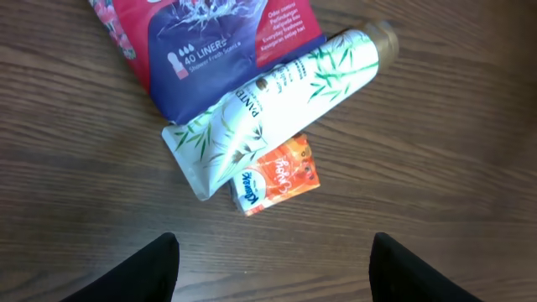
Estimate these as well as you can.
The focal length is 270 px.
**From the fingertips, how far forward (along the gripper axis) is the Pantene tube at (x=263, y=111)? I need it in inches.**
4.8 inches

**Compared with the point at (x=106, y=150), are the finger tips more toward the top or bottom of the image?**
bottom

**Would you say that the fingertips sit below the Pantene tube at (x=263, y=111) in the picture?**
yes

